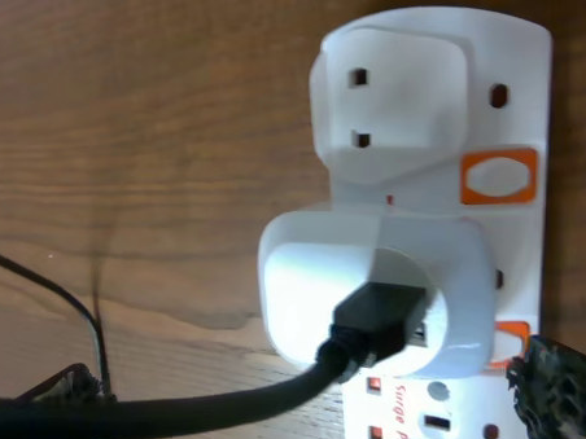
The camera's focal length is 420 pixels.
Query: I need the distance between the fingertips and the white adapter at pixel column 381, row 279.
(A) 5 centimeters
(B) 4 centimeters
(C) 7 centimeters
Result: (B) 4 centimeters
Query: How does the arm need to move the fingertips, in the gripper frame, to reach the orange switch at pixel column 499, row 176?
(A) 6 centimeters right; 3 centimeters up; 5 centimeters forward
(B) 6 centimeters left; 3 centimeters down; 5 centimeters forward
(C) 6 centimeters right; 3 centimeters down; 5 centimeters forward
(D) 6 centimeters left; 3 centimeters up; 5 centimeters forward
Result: (A) 6 centimeters right; 3 centimeters up; 5 centimeters forward
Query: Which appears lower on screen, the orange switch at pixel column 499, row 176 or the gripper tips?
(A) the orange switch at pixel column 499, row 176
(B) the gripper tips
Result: (B) the gripper tips
